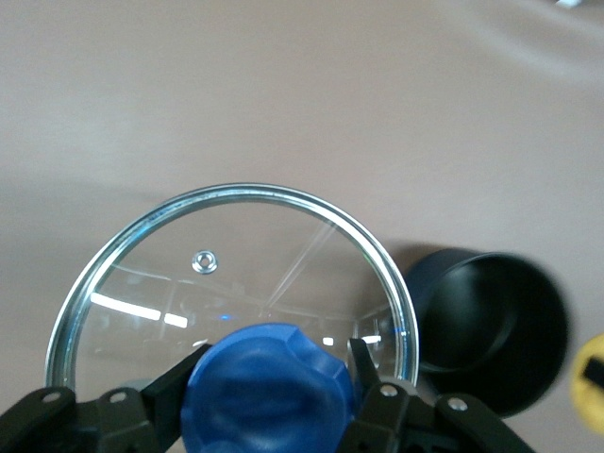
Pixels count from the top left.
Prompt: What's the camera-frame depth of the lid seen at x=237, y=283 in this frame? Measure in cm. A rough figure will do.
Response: 40 cm.

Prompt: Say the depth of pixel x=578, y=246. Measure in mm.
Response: 447 mm.

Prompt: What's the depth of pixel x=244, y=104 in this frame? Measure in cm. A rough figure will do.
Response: 40 cm.

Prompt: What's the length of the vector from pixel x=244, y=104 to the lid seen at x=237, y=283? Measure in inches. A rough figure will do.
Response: 8 in.

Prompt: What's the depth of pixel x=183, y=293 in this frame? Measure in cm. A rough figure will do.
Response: 38 cm.

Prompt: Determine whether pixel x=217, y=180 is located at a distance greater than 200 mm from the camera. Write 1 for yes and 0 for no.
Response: 1

